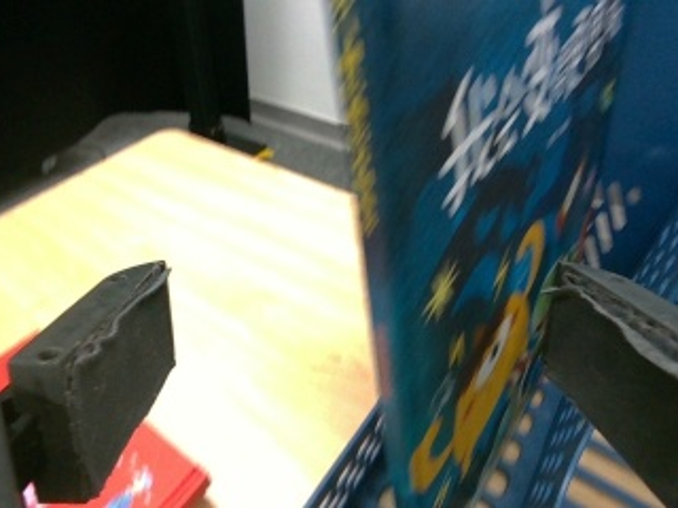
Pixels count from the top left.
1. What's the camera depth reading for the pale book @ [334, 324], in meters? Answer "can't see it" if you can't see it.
can't see it
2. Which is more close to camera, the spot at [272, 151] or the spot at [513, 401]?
spot at [513, 401]
